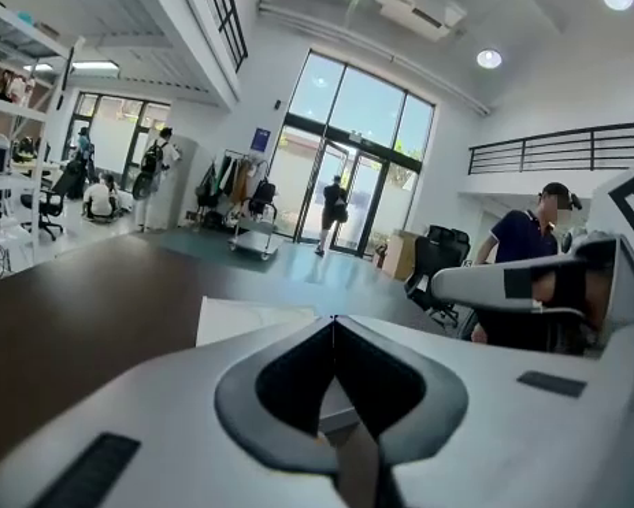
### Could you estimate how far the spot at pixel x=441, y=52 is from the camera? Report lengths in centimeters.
Around 311.5 cm.

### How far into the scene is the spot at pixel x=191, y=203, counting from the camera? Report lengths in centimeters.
The spot at pixel x=191, y=203 sits about 377.8 cm away.

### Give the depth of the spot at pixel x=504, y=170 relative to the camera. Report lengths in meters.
Roughly 3.326 m.

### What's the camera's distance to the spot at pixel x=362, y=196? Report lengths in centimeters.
About 455.5 cm.

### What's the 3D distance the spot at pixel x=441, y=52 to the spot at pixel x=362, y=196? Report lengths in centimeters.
It comes to 449.9 cm.

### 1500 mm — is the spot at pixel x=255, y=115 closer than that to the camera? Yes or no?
no

